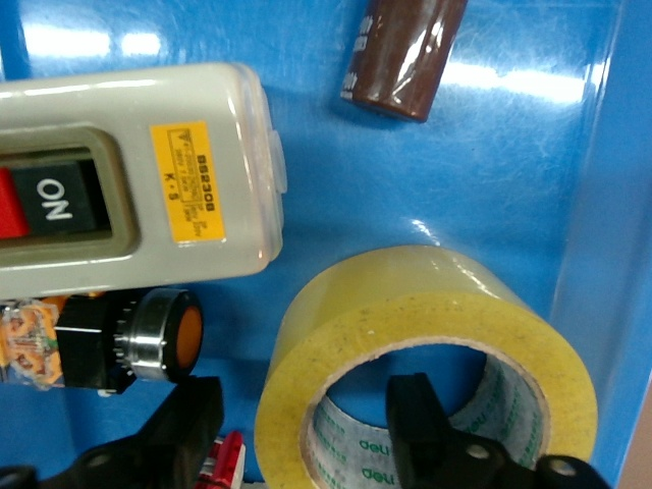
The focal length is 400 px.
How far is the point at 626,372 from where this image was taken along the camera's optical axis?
0.14 meters

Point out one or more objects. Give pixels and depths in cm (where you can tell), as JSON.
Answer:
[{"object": "translucent yellow-amber tape roll", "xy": [428, 346]}, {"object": "yellow label", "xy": [188, 183], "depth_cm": 10.1}, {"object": "orange cap", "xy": [133, 342], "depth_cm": 13.9}]

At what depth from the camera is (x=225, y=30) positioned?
5.36 inches

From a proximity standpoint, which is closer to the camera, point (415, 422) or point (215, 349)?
point (415, 422)

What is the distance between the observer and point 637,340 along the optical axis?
14.1 cm

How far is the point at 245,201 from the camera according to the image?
104 millimetres

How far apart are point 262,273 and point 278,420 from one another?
2.34 inches

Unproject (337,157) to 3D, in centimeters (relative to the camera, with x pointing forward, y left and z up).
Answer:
(14.9, -0.3, 3.5)

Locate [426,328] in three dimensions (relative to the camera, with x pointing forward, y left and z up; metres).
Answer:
(0.116, -0.029, -0.023)

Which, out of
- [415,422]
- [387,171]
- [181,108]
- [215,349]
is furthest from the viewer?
[215,349]

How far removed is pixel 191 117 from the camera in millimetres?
97

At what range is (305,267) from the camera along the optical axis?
162 millimetres

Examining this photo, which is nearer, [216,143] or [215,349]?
[216,143]

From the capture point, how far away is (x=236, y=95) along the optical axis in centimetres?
9.9

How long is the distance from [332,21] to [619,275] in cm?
13.6

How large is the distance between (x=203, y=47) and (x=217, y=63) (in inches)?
1.94

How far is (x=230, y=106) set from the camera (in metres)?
0.10

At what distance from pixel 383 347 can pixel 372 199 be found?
0.200ft
